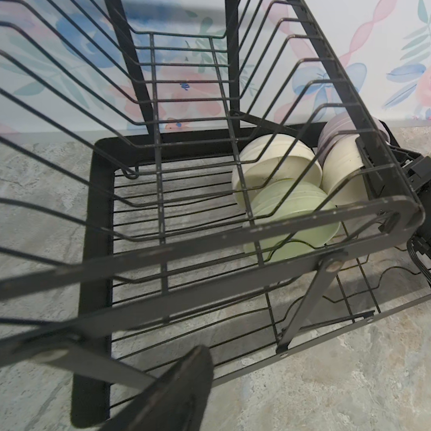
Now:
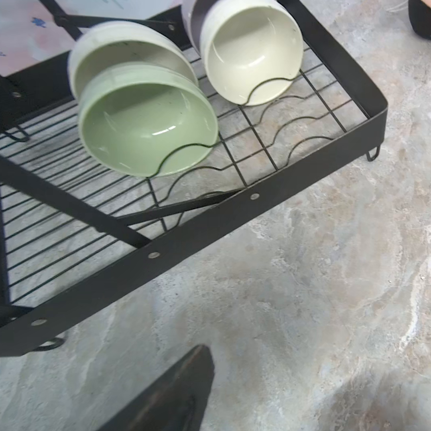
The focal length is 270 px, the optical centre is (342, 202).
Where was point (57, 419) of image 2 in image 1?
out of view
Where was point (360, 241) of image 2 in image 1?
[425, 372]
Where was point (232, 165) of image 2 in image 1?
hidden
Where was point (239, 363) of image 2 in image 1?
out of view
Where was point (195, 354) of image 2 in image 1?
on the gripper
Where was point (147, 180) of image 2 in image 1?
[251, 259]
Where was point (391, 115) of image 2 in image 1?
out of view
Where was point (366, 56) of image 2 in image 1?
out of view
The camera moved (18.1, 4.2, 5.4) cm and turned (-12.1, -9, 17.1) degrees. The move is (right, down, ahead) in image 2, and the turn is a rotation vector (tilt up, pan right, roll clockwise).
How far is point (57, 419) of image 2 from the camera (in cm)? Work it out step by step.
Same point in image 1: out of view, so can't triangulate
Estimated depth ≈ 23.5 cm
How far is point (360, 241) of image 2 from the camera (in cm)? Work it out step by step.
Same point in image 1: (425, 372)
Lens distortion: small, but non-square pixels can throw off triangulation
Estimated depth ≈ 28.8 cm
